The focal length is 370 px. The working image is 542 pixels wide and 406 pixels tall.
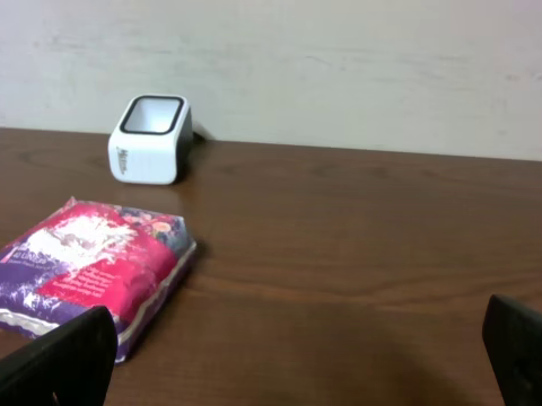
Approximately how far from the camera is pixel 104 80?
1.865 feet

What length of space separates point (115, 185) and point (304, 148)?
0.926 ft

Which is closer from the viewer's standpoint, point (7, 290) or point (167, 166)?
point (7, 290)

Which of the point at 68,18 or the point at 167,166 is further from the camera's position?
the point at 68,18

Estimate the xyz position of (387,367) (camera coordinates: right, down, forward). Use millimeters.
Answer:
(85, 119, 261)

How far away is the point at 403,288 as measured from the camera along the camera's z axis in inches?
12.90

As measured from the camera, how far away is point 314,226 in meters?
0.41

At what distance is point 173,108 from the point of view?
0.49m

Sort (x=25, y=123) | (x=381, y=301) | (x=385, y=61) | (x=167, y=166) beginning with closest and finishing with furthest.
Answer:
1. (x=381, y=301)
2. (x=167, y=166)
3. (x=385, y=61)
4. (x=25, y=123)

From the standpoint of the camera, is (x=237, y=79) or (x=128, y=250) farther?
(x=237, y=79)

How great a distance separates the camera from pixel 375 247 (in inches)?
14.83

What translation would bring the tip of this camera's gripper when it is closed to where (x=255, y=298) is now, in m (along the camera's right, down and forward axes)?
(-0.018, 0.048, 0.225)

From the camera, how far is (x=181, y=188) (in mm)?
476

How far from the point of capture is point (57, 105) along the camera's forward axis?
0.60m

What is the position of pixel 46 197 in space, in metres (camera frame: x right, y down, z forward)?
(-0.270, -0.006, 0.455)

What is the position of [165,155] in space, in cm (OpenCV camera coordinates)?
(-12.8, -5.8, 45.3)

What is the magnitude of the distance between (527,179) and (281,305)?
0.43m

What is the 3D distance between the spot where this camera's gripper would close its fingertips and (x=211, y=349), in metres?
0.20

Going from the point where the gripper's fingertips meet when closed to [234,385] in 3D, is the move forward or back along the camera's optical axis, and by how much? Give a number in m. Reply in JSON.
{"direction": "forward", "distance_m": 0.157}

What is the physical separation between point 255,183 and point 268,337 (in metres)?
0.24

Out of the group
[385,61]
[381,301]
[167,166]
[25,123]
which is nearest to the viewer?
[381,301]

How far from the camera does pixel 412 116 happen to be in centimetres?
54.7

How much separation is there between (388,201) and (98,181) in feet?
1.24

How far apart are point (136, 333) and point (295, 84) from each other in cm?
40.7

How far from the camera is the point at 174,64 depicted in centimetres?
54.4

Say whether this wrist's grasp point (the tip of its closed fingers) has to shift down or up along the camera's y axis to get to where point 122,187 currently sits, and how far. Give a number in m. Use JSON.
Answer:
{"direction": "up", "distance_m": 0.054}

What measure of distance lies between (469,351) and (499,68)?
1.363ft
